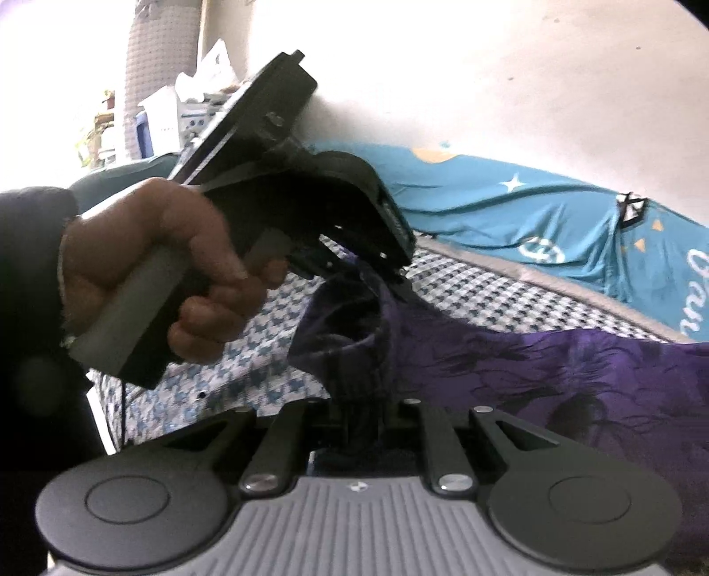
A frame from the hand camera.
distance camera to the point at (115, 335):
0.116m
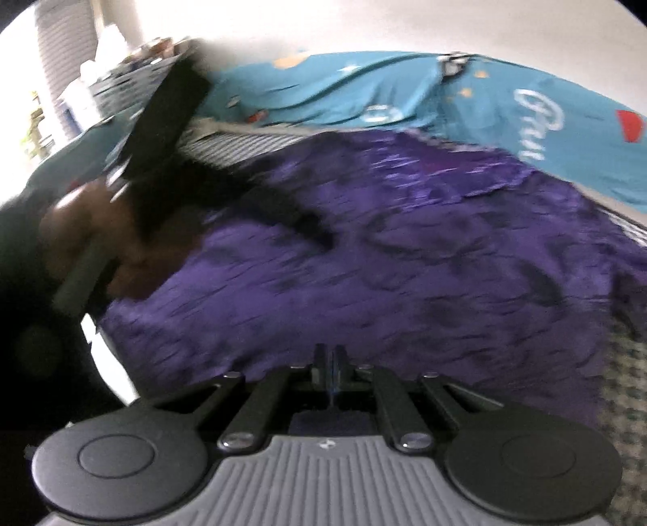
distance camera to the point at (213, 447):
0.053m
